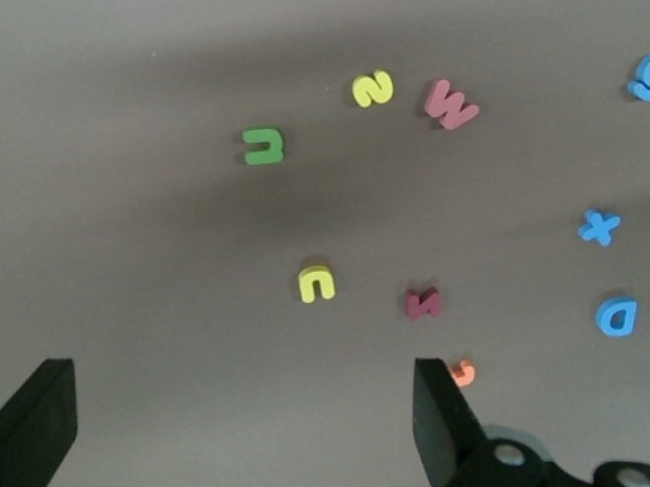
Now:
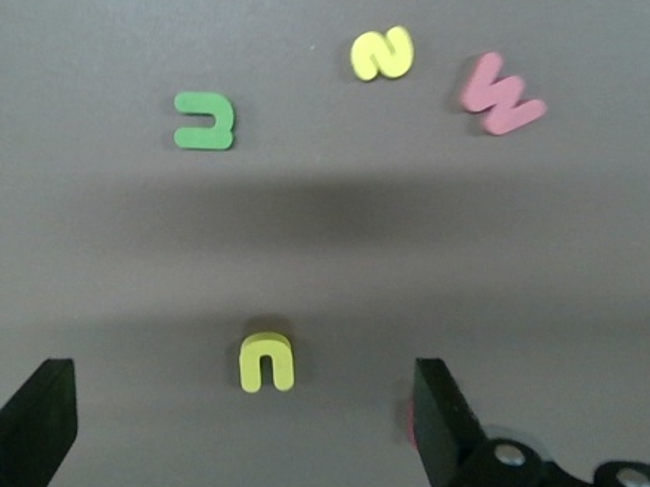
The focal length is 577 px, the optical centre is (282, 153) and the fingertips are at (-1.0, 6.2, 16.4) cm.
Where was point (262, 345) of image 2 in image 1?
[313, 274]
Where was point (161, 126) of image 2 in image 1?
[233, 150]
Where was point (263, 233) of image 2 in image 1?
[307, 207]
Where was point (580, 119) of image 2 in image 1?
[502, 112]
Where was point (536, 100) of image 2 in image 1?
[473, 105]
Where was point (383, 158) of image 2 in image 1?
[378, 152]
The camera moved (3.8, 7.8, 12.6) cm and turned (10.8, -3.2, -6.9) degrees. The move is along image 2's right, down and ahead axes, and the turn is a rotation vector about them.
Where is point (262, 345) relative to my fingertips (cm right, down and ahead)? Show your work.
Match in image 1: (313, 274)
Lens distortion: small
Corrected for the turn = (313, 274) rotated by (-10.8, 3.2, 6.9) degrees = (326, 399)
Disparity in x = 326 - 262 = 64 px
Pixels from centre = 326 - 282 = 44 px
Depth = (focal length · move right - pixels from centre · move ahead) / disparity = (577 · 3.8 - 44 · 12.6) / 64 = (2192.6 - 554.4) / 64 = 1638.2 / 64 = 25.6 cm
Right of the camera = (x - centre x) · depth / focal length = (262 - 282) · 25.6 / 577 = -0.9 cm
Down from the camera = (y - centre y) · depth / focal length = (345 - 153) · 25.6 / 577 = 8.5 cm
From the fingertips = (right, down, depth) - fingertips = (-0.9, 8.5, 25.6) - (-1.0, 6.2, 16.4) = (0.1, 2.3, 9.2) cm
Would closing now pinch that exact spot? no
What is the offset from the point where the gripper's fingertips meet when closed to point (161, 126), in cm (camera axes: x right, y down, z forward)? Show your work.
Match in image 1: (233, 150)
Lens distortion: small
Corrected for the turn = (233, 150) rotated by (-10.8, 3.2, 6.9) degrees = (259, 256)
Disparity in y = 256 - 126 = 130 px
Pixels from centre = 256 - 153 = 103 px
Depth = (focal length · move down - pixels from centre · move ahead) / disparity = (577 · 7.8 - 103 · 12.6) / 130 = (4500.6 - 1297.8) / 130 = 3202.8 / 130 = 24.6 cm
Right of the camera = (x - centre x) · depth / focal length = (161 - 282) · 24.6 / 577 = -5.2 cm
Down from the camera = (y - centre y) · depth / focal length = (126 - 153) · 24.6 / 577 = -1.2 cm
From the fingertips = (right, down, depth) - fingertips = (-5.2, -1.2, 24.6) - (-1.0, 6.2, 16.4) = (-4.2, -7.4, 8.2) cm
Would closing now pinch that exact spot? no
